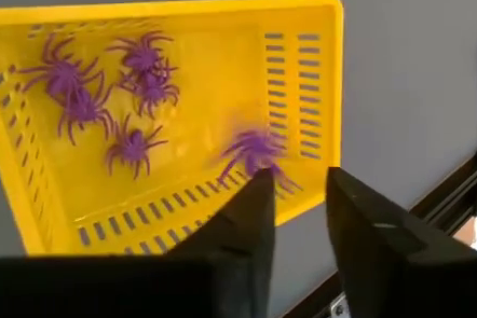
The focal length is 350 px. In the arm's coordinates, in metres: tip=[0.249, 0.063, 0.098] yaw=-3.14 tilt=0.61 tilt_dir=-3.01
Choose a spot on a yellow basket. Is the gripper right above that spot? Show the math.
Yellow basket: pixel (151, 119)
Spot straight below the gripper: (176, 115)
Offset right in the image: about -0.014 m
Offset up in the image: about 0.000 m
Image right, in the arm's axes = (cos(yaw), sin(yaw)) = (cos(-3.14), sin(-3.14)) = (-1.000, -0.002)
Image up, in the arm's axes = (-sin(yaw), cos(yaw)) = (0.002, -1.000)
Move = offset right * image right + offset up * image up = -0.014 * (-1.000, -0.002) + 0.000 * (0.002, -1.000) = (0.014, 0.000) m
New position = tip + move = (0.249, 0.063) + (0.014, 0.000) = (0.263, 0.063) m
Distance to move = sqrt(0.014^2 + 0.000^2) = 0.014 m
Lined up (within 0.02 m)? 0.014 < 0.02, so yes
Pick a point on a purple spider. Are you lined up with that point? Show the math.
Purple spider: pixel (254, 154)
Spot straight below the gripper: (176, 115)
Offset right in the image: about 0.049 m
Offset up in the image: about -0.033 m
Image right, in the arm's axes = (cos(yaw), sin(yaw)) = (cos(-3.14), sin(-3.14)) = (-1.000, -0.002)
Image up, in the arm's axes = (-sin(yaw), cos(yaw)) = (0.002, -1.000)
Move = offset right * image right + offset up * image up = 0.049 * (-1.000, -0.002) + (-0.033) * (0.002, -1.000) = (-0.049, 0.033) m
New position = tip + move = (0.249, 0.063) + (-0.049, 0.033) = (0.200, 0.096) m
Distance to move = sqrt((-0.049)^2 + 0.033^2) = 0.059 m
Lined up (within 0.02 m)? 0.059 >= 0.02, so no
